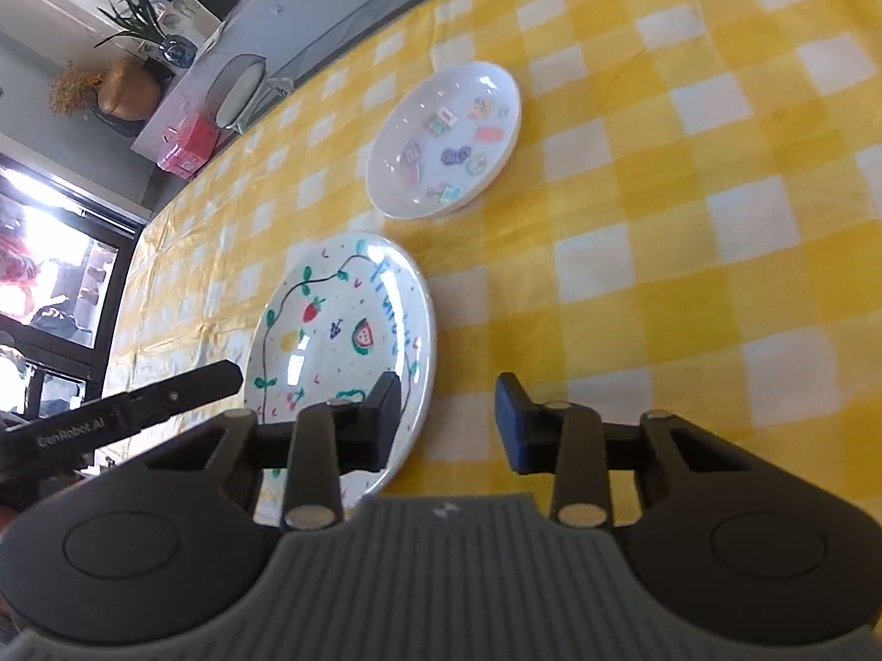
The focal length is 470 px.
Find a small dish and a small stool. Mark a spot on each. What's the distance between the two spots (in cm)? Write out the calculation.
Small dish: pixel (446, 142), depth ≈ 23.9 cm
Small stool: pixel (238, 88), depth ≈ 131.7 cm
Gap in the image plane ≈ 86.9 cm
Depth gap = 131.7 − 23.9 = 107.8 cm
Total distance = √(gap in the image plane² + depth gap²) = √(86.9² + 107.8²) = 138.5 cm
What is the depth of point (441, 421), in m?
0.185
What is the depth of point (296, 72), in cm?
155.8
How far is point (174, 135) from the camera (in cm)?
178.7
